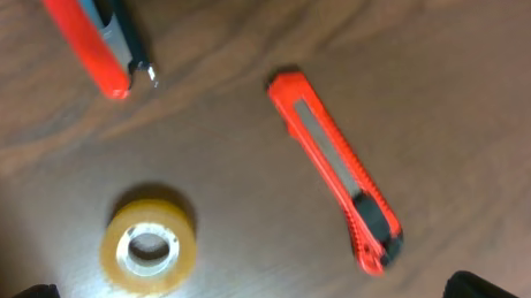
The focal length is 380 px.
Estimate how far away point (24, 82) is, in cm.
20.8
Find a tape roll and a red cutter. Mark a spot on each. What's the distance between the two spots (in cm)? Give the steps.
Tape roll: pixel (148, 244), depth: about 23.5 cm
Red cutter: pixel (335, 172), depth: about 23.8 cm
Offset in the image plane: about 12.7 cm
Depth offset = 23.8 - 23.5 = 0.3 cm
Distance = sqrt(offset in the image plane^2 + depth offset^2) = sqrt(12.7^2 + 0.3^2) = 12.7 cm
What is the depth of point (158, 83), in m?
0.220
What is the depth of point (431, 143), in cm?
25.4
